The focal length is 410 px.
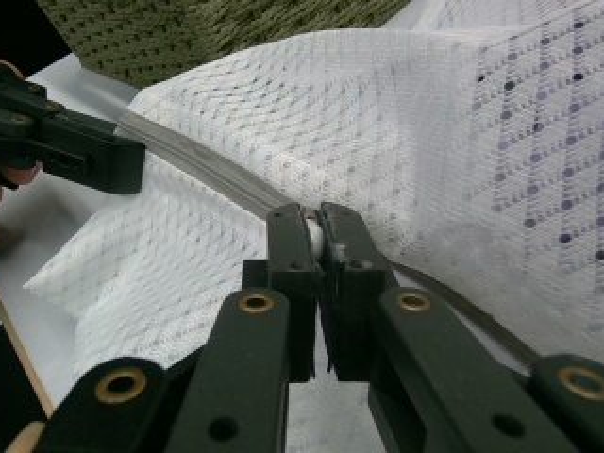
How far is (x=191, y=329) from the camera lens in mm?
128

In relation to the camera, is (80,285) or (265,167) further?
(80,285)

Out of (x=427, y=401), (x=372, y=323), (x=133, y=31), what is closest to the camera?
(x=427, y=401)

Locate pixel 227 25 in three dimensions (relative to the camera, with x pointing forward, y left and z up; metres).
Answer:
(0.200, 0.037, 0.099)

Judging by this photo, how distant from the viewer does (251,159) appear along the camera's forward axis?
0.148 meters

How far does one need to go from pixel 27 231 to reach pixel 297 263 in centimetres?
23.3

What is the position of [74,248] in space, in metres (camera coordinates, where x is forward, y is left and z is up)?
(0.174, 0.099, -0.009)

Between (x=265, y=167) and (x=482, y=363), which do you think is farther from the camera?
(x=265, y=167)

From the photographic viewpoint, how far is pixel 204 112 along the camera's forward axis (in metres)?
0.156

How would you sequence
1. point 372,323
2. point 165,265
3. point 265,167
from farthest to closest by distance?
point 165,265 → point 265,167 → point 372,323

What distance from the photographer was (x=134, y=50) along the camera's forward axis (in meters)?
0.273

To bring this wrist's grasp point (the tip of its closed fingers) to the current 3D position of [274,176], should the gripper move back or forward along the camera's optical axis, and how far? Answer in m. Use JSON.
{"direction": "forward", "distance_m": 0.029}

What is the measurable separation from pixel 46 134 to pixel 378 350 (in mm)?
153

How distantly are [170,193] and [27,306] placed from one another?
104 millimetres

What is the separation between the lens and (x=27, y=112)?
0.164 metres

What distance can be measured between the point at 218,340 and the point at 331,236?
1.48 inches

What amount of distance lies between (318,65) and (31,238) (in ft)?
0.646

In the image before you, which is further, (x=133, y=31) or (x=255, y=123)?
(x=133, y=31)

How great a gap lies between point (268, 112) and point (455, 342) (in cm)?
11.8

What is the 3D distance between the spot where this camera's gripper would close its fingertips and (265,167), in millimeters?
47

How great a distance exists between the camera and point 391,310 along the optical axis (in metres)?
0.069

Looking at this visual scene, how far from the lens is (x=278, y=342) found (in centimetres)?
6.1

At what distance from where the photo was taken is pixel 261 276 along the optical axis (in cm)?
8.7

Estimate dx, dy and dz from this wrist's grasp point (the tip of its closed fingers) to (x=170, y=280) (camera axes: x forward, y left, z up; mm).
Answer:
(41, 54, -14)

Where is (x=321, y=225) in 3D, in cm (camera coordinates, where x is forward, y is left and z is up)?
(9.9, -0.5, 0.0)

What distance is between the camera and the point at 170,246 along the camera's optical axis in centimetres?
17.0

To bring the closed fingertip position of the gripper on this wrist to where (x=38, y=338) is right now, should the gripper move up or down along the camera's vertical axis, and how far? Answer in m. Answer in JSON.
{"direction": "down", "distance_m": 0.045}
